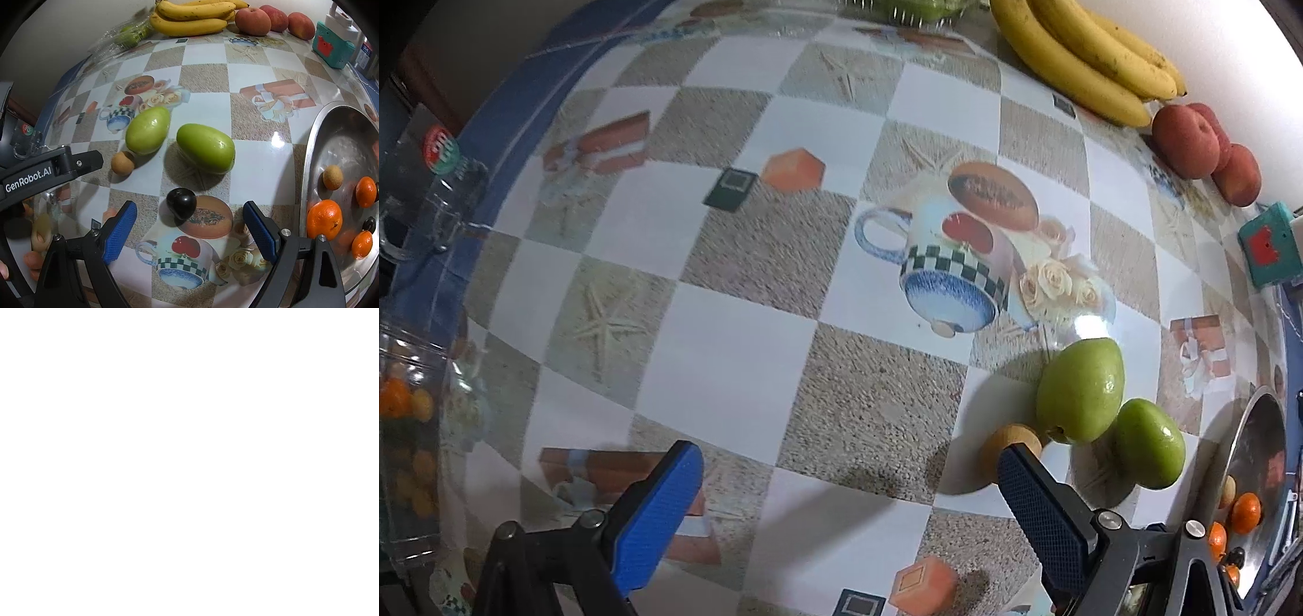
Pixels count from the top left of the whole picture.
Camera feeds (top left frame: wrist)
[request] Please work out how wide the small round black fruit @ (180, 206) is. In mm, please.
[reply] 24 millimeters
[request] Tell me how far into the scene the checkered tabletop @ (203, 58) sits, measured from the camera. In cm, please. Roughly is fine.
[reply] 18 centimeters
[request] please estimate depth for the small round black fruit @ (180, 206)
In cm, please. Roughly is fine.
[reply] 11 centimeters
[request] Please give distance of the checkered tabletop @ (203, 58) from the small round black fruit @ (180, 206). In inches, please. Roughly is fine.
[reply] 8 inches
